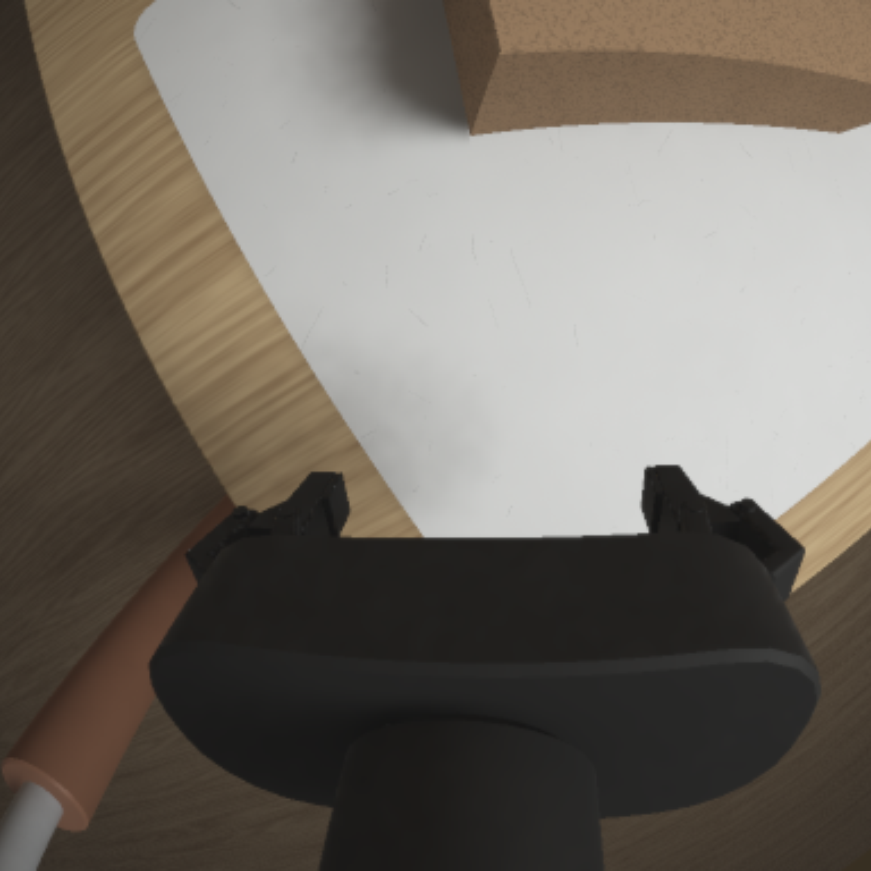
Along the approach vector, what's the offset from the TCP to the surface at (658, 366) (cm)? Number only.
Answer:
11.5
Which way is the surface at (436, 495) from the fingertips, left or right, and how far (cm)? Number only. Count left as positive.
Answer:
3.1
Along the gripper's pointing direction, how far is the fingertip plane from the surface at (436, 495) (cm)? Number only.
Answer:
7.8
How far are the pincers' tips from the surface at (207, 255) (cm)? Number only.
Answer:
17.7
